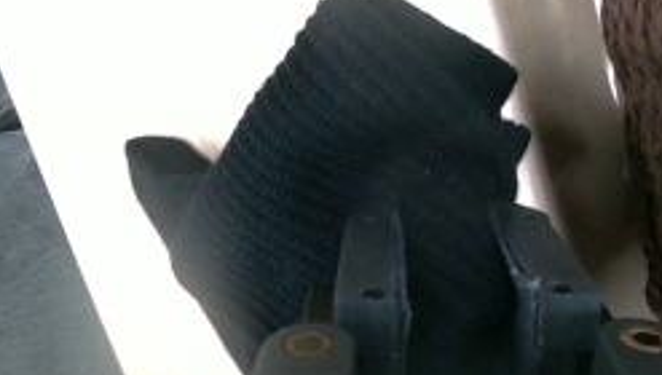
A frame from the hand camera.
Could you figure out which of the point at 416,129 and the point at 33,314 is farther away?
The point at 33,314
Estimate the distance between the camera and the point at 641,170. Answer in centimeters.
Around 15.6 centimeters
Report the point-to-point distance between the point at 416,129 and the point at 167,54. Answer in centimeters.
Around 10.5 centimeters
